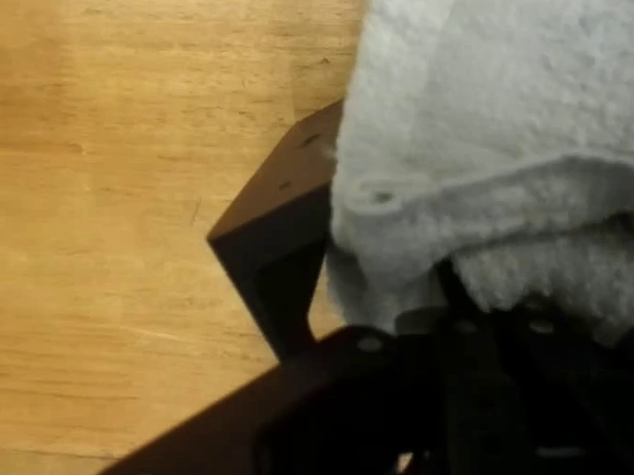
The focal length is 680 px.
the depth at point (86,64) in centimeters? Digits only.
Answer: 27.1
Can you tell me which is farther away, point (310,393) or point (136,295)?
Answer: point (136,295)
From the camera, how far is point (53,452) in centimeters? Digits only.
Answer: 34.0
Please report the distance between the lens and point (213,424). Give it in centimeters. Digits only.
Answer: 10.0
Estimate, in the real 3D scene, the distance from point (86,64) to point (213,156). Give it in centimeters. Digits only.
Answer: 6.1
